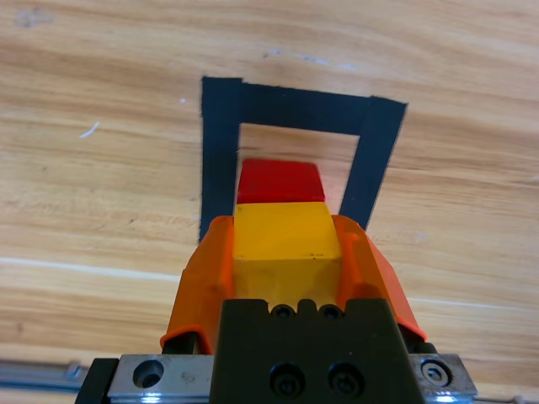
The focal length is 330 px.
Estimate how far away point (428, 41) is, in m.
0.15
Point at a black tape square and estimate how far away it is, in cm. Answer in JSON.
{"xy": [303, 108], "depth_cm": 16.7}
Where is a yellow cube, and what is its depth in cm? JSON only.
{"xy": [286, 239], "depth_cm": 12.5}
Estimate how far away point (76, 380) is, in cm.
26.9
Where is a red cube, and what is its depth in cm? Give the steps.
Pixel: (280, 181)
Edges: (240, 181), (320, 179)
Size in the image = sqrt((320 - 240)^2 + (181 - 179)^2) = 80 px
Physical size: about 3.9 cm
Depth = focal length * physical size / size in the image = 330 * 3.9 / 80 = 16.1 cm
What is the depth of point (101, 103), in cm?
16.6
